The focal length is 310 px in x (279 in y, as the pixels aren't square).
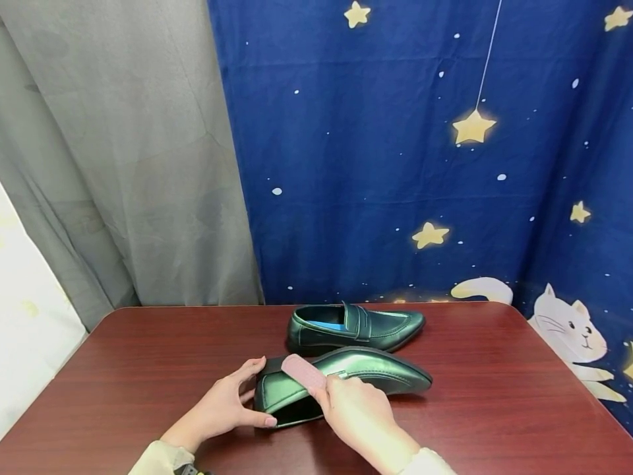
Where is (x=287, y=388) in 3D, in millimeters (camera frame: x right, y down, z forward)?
(-47, 264, 490)

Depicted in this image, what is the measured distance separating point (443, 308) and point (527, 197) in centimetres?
32.8

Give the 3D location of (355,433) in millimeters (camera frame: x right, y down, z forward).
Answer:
(45, 253, 364)

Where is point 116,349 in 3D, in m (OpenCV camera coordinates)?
(-0.418, 0.259, 0.642)

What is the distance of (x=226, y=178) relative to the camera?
23.40 inches

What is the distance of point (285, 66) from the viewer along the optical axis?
0.485 m

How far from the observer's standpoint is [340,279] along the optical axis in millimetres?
729

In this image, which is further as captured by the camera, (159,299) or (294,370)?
(159,299)

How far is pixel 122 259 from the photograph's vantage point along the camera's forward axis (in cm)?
78.6

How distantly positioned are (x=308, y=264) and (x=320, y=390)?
0.305 m

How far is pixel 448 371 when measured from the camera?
1.955 ft

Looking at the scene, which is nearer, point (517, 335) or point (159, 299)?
point (517, 335)

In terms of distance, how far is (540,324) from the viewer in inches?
26.21

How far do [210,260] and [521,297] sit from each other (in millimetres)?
730

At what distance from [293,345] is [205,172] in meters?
0.416

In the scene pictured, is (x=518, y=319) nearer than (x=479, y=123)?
No

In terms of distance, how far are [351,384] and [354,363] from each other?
9.4cm

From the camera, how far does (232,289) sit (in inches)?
29.11

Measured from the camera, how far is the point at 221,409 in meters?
0.438

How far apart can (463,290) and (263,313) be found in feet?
1.597

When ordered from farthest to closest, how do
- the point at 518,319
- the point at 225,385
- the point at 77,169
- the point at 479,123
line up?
the point at 518,319, the point at 77,169, the point at 479,123, the point at 225,385

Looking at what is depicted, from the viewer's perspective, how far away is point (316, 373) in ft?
1.573

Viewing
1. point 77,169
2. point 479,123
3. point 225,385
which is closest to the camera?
point 225,385
